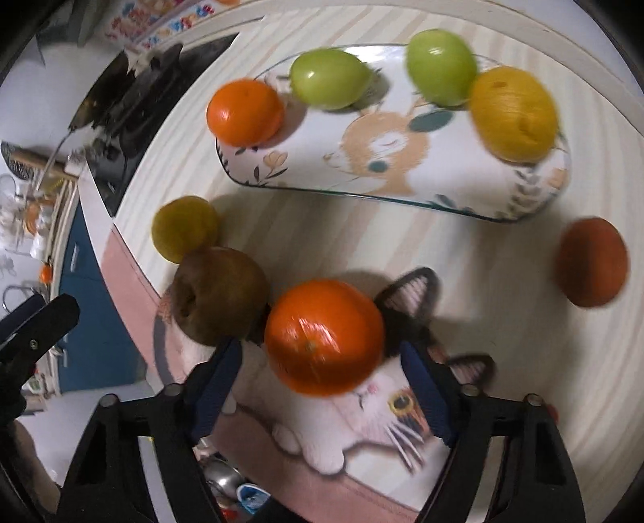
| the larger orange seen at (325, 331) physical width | 5.9 cm. |
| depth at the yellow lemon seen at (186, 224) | 15.9 cm. |
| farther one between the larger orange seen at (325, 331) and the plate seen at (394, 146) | The plate. |
